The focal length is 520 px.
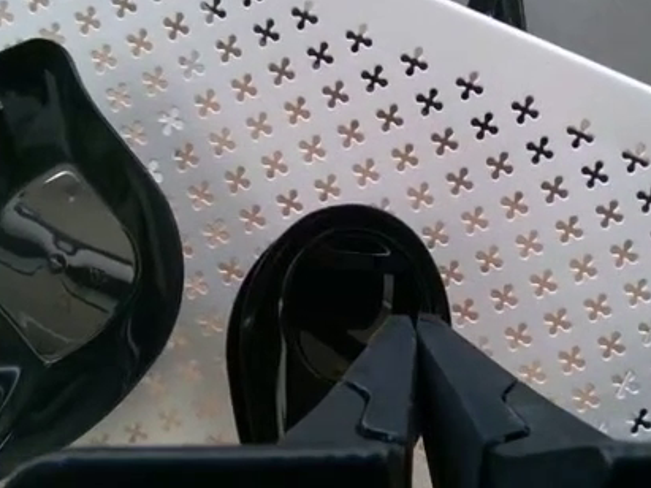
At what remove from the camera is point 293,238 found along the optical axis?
0.447ft

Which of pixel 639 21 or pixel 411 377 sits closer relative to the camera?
pixel 411 377

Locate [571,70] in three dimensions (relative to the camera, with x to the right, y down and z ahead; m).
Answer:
(0.064, -0.045, 0.129)

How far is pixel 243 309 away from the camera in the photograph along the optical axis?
0.14 meters

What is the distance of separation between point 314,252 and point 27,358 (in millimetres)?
87

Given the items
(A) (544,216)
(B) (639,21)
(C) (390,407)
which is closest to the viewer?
(C) (390,407)

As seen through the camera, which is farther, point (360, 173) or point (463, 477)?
point (360, 173)

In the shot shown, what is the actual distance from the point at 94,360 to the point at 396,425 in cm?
10.5

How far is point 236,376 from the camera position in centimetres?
13.8

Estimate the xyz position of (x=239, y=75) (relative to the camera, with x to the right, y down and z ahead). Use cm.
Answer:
(-2.3, -4.6, 14.3)

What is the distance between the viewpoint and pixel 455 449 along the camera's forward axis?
7.1cm

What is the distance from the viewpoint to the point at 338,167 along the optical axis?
0.461 feet

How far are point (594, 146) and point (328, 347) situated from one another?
0.09 meters

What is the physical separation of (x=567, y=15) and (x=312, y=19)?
0.592 ft

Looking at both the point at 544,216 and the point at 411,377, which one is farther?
the point at 544,216

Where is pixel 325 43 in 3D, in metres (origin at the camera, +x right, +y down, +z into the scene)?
(0.000, -0.054, 0.139)

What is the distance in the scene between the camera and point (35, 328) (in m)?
0.15

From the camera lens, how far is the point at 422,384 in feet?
0.28

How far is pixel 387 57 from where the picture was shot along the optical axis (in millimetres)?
136

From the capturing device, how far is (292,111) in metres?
0.14

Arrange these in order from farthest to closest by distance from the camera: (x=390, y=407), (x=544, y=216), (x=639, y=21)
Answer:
(x=639, y=21)
(x=544, y=216)
(x=390, y=407)

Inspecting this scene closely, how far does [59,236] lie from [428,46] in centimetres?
11.3

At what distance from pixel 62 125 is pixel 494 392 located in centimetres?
12.1
